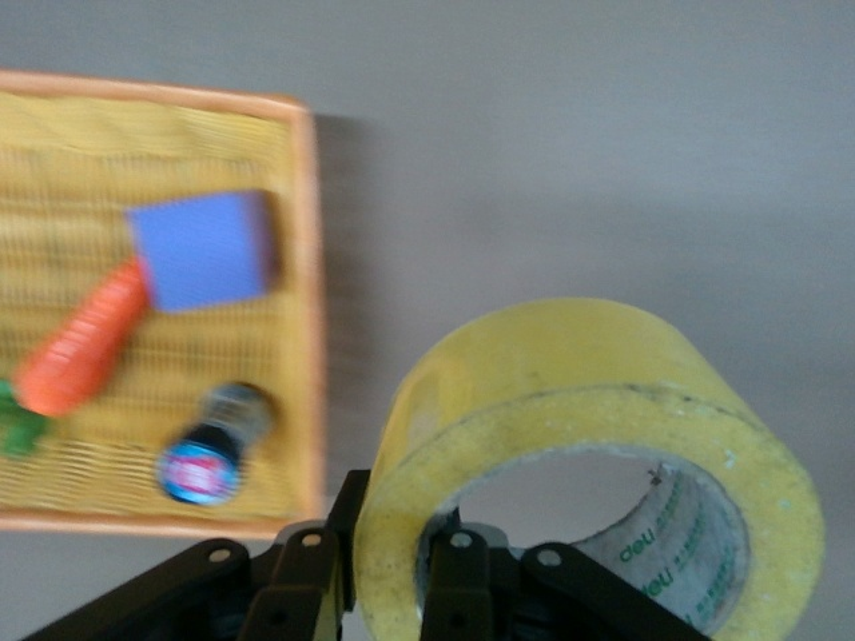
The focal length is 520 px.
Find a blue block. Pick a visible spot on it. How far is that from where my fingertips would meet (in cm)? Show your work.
Where the fingertips would meet: at (399, 521), depth ~ 16.4 cm
Blue block: at (201, 250), depth ~ 29.2 cm
Ahead = object depth - fingertip depth = 29.2 - 16.4 = 12.8 cm
Right of the fingertips ~ -12.0 cm
Down from the fingertips ~ -10.5 cm
Distance = sqrt(ahead**2 + right**2 + down**2) = sqrt(12.8**2 + (-12.0)**2 + (-10.5)**2) = 20.4 cm
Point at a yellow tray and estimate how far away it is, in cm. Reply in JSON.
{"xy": [79, 134], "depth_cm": 31.0}
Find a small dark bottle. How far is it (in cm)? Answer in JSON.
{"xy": [214, 448], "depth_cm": 30.7}
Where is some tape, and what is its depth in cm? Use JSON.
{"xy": [588, 387], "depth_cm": 10.2}
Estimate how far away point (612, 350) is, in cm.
11.4
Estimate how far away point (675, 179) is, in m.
0.362
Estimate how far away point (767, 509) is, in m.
0.111
